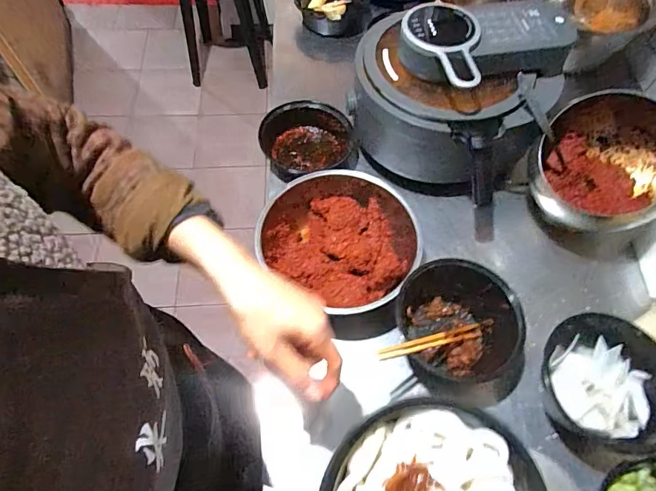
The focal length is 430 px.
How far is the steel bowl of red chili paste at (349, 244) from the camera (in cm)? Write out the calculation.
Endpoints: (272, 202), (394, 326)
Real size ≈ 27.5 cm
Size in the image = √((394 − 272)² + (326 − 202)²) = 174 px
Distance from the camera = focal length × real size ÷ size in the image = 430 × 27.5 ÷ 174 = 68.0 cm
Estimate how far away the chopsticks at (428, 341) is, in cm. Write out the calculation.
Endpoints: (377, 356), (481, 329)
Real size ≈ 14.3 cm
Size in the image = √((481 − 377)² + (356 − 329)²) = 107 px
Distance from the camera = focal length × real size ÷ size in the image = 430 × 14.3 ÷ 107 = 57.5 cm
